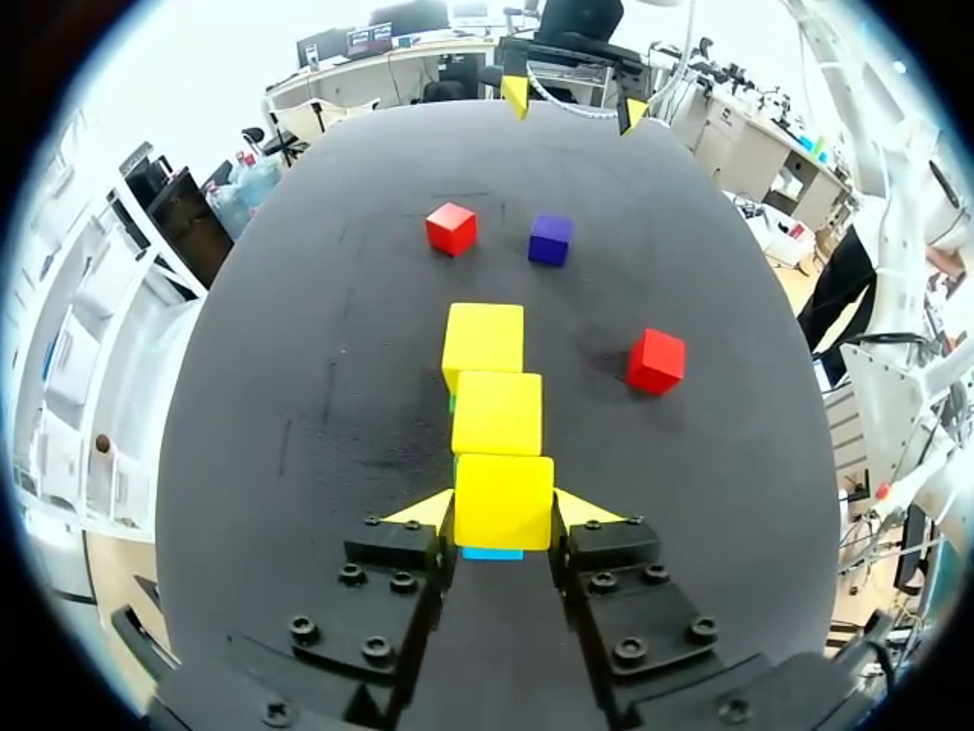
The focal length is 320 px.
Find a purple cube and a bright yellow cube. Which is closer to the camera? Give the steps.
Purple cube: pixel (550, 242), depth ≈ 23.6 cm
Bright yellow cube: pixel (498, 404), depth ≈ 11.4 cm
Depths: 11.4 < 23.6
Closer to the camera: bright yellow cube
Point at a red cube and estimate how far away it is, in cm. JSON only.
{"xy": [658, 361], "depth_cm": 19.1}
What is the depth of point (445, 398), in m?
0.21
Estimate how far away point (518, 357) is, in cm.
12.3
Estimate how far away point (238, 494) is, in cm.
16.8
